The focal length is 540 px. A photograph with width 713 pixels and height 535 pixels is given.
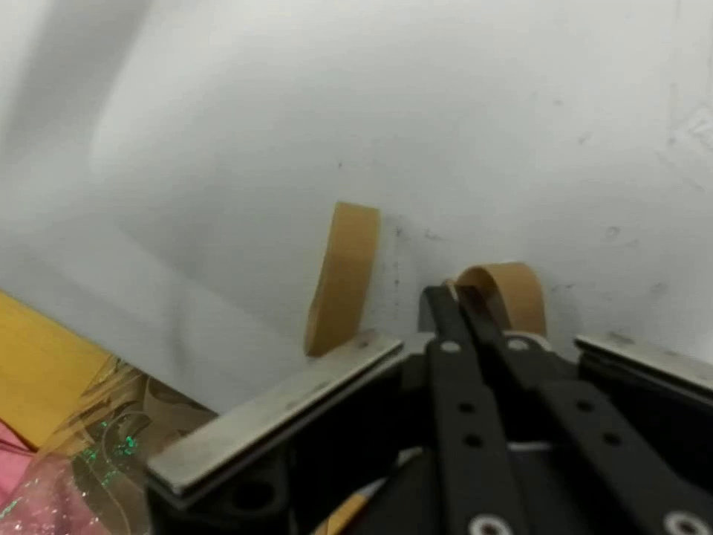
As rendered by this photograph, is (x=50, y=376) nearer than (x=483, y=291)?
No

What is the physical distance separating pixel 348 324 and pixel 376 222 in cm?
3.0

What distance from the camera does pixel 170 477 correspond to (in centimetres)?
8.1

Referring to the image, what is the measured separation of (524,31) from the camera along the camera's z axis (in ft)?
0.442

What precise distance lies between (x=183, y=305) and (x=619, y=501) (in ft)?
0.469

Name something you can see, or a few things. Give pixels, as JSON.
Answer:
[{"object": "loose tan band", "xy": [343, 279]}, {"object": "curled tan rubber band", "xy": [523, 293]}]

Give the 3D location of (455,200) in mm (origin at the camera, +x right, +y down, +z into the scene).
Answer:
(29, -19, 157)

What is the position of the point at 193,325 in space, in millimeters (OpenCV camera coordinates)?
(-54, 19, 183)

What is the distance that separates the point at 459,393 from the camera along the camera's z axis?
10.0 centimetres

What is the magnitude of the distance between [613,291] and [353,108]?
9.7 cm

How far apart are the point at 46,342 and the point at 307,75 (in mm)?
359

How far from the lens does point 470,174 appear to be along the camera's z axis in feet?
0.504

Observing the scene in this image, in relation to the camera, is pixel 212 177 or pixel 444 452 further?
pixel 212 177

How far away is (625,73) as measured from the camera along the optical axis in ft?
0.450

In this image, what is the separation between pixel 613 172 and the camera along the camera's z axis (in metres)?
0.150

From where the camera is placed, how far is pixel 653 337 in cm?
17.5

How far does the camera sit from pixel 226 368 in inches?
7.46
